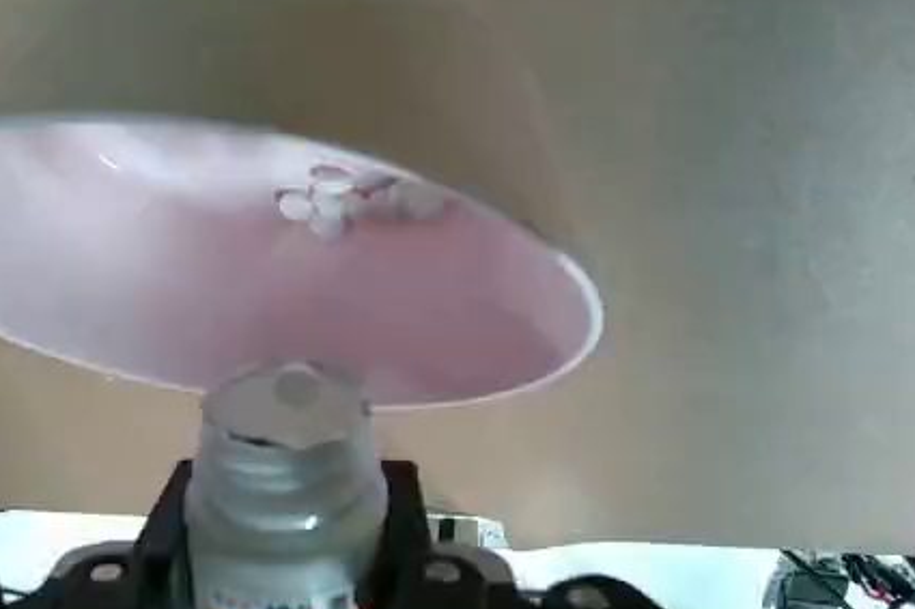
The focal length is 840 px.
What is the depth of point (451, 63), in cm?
10.6
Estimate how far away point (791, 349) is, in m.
0.400
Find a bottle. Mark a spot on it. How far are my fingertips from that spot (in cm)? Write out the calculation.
Where the fingertips would meet: at (299, 502), depth ≈ 15.6 cm
Bottle: at (289, 489), depth ≈ 11.9 cm
Forward = object depth - fingertip depth = 11.9 - 15.6 = -3.7 cm
Right of the fingertips ≈ 0.0 cm
Down from the fingertips ≈ -1.4 cm
Total distance = √(forward² + right² + down²) = √((-3.7)² + 0.0² + (-1.4)²) = 4.0 cm
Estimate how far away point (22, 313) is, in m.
0.168
